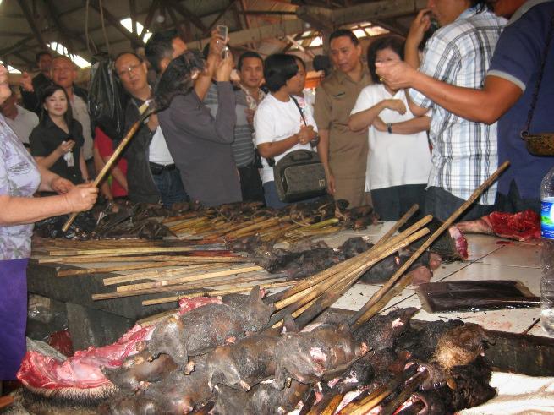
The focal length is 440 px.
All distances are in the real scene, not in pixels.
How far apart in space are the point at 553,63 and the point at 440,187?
3.36ft

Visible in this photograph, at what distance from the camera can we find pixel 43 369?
1953 millimetres

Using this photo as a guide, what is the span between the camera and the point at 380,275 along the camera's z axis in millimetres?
2396

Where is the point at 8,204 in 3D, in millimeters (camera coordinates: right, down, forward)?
(-1552, -20, 2521)

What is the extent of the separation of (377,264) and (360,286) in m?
0.16

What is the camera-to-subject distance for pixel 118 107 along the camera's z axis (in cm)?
533

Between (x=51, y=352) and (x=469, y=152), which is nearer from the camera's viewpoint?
(x=51, y=352)

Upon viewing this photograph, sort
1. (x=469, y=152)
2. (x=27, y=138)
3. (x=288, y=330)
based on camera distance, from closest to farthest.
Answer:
1. (x=288, y=330)
2. (x=469, y=152)
3. (x=27, y=138)

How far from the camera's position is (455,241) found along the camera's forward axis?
2.70 meters

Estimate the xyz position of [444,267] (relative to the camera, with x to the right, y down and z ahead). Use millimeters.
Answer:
(1006, 361, 2615)

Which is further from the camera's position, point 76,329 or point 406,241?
point 76,329

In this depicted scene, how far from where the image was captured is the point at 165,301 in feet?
7.80

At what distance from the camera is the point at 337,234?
3.79 m

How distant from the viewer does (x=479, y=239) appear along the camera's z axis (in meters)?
3.13

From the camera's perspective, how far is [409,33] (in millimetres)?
3570

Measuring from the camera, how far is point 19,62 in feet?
55.2

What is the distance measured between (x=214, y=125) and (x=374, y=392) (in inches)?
141

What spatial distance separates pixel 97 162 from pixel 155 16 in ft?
33.0

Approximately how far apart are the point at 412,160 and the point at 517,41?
213 centimetres

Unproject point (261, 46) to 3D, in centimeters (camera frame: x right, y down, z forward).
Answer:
(-60, -629, 1705)

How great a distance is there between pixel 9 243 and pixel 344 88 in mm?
4155

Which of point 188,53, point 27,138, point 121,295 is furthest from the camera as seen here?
point 27,138

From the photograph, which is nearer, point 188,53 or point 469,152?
point 469,152
